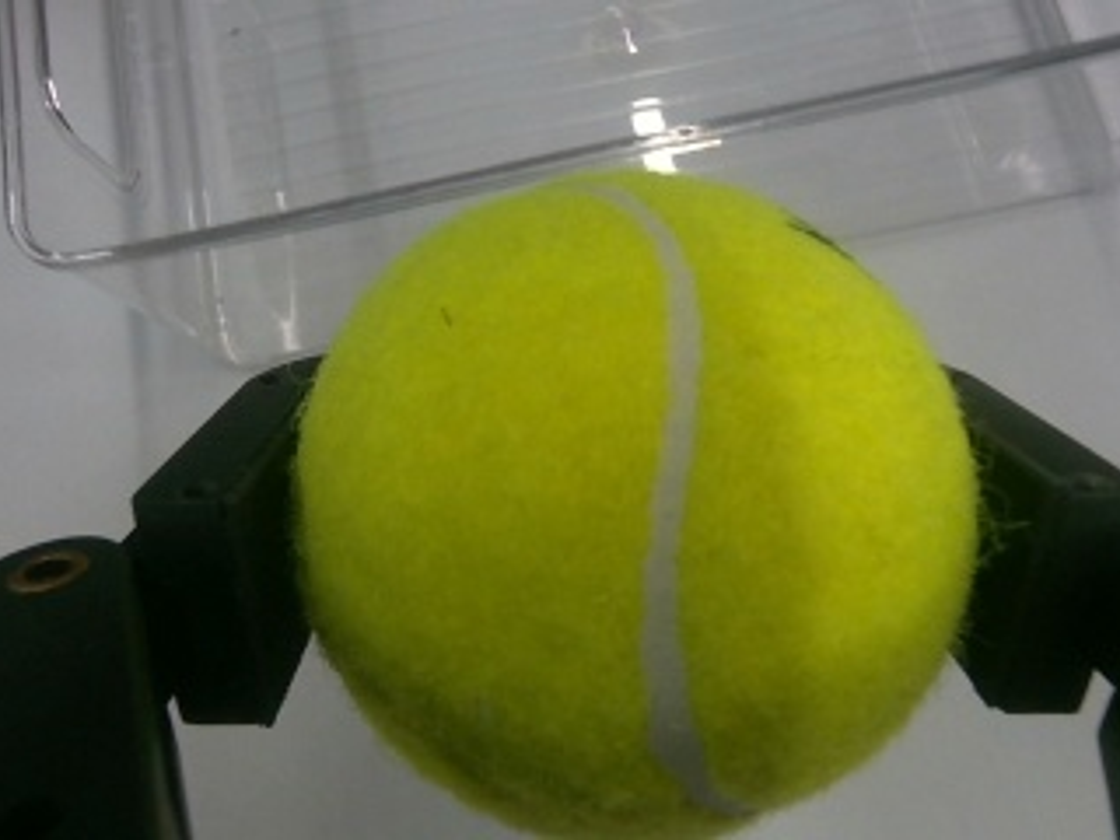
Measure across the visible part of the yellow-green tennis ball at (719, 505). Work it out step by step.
Actual size ≈ 6.3 cm
Edge pixels: (302, 505), (974, 505)
Apparent size = 974 - 302 = 672 px
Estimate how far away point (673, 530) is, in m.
0.06
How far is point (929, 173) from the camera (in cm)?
21.1
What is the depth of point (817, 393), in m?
0.06
